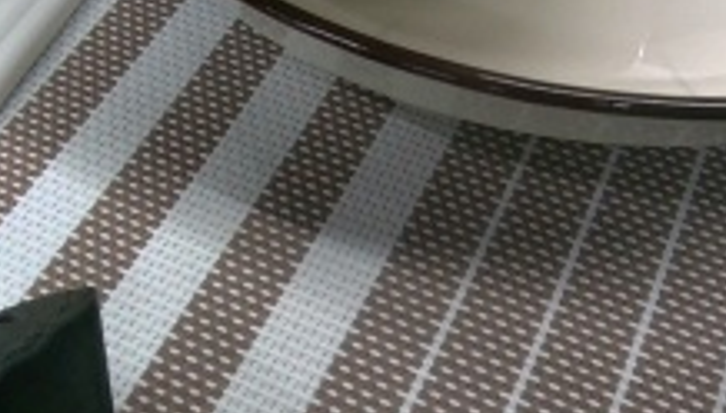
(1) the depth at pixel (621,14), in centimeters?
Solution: Estimated at 12.3 centimeters.
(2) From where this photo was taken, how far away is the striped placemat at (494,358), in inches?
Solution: 3.9 inches.
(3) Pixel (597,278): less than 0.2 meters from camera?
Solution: Yes
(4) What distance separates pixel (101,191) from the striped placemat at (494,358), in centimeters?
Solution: That's roughly 6.6 centimeters.
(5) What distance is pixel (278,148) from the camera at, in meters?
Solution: 0.119 meters, roughly.
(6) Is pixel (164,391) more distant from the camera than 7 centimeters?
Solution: Yes
